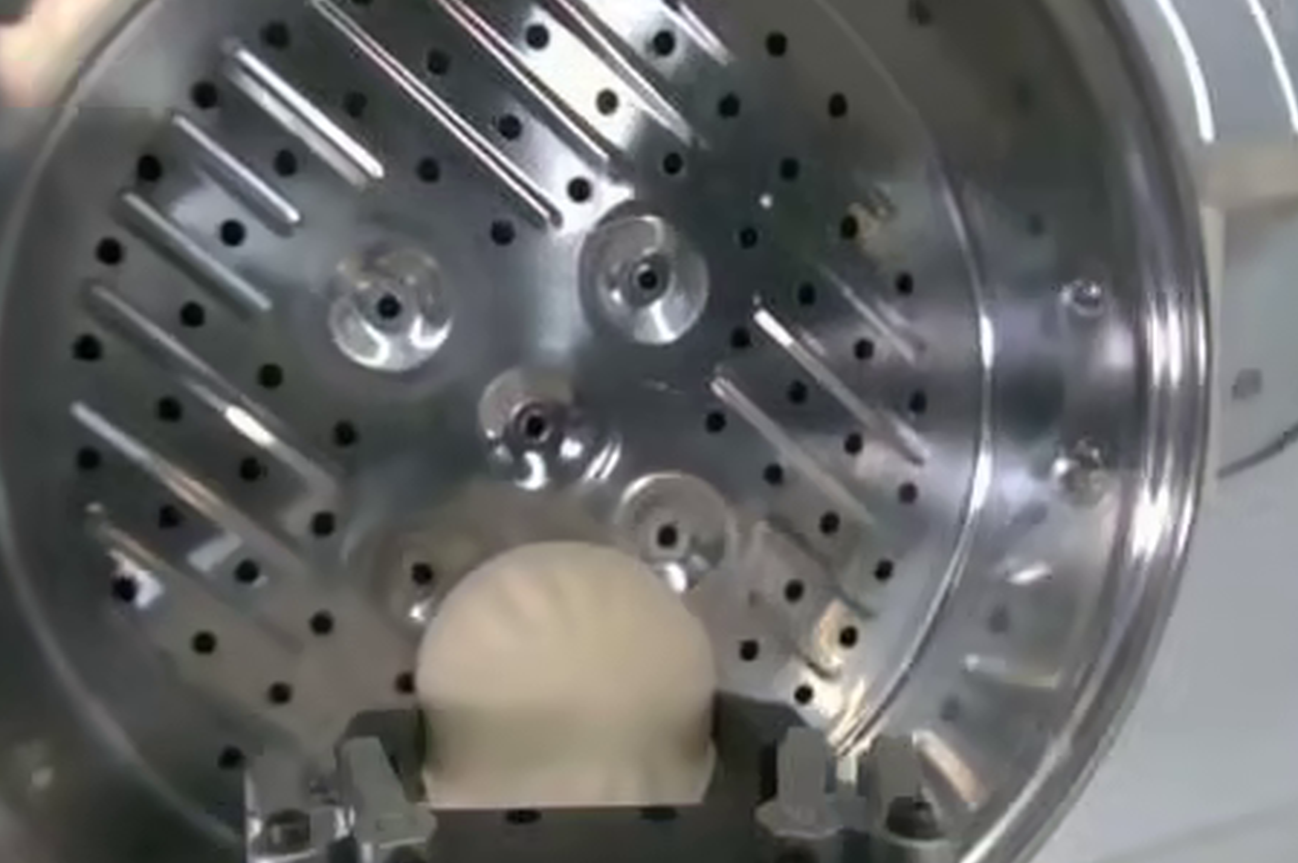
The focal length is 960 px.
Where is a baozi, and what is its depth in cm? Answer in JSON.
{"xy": [563, 676], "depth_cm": 22.5}
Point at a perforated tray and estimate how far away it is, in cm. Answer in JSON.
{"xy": [311, 461], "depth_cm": 25.6}
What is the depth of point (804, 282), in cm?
28.2
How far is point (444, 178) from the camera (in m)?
0.253
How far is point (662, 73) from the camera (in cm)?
26.0
